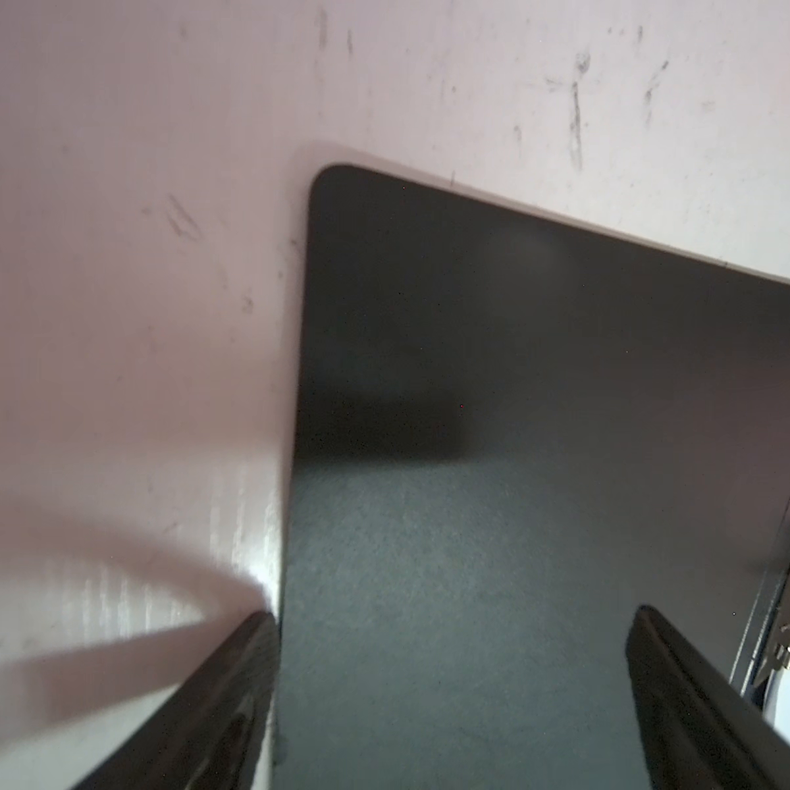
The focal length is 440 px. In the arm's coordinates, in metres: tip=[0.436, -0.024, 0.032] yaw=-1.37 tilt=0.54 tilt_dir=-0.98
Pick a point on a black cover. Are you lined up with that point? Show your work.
Black cover: at (575, 407)
Spot straight below the gripper: (402, 587)
Error right in the image ≈ 0.053 m
Error up in the image ≈ 0.037 m
Image right, in the arm's axes = (cos(yaw), sin(yaw)) = (cos(-1.37), sin(-1.37)) = (0.199, -0.980)
Image up, in the arm's axes = (-sin(yaw), cos(yaw)) = (0.980, 0.199)
Move = error right · image right + error up · image up = 0.053 · (0.199, -0.980) + 0.037 · (0.980, 0.199) = (0.047, -0.045) m
Goal = tip + move = (0.436, -0.024) + (0.047, -0.045) = (0.483, -0.069) m
Distance to move = √(0.047² + (-0.045)²) = 0.065 m
Lined up (within 0.02 m)? 0.065 ≥ 0.02, so no
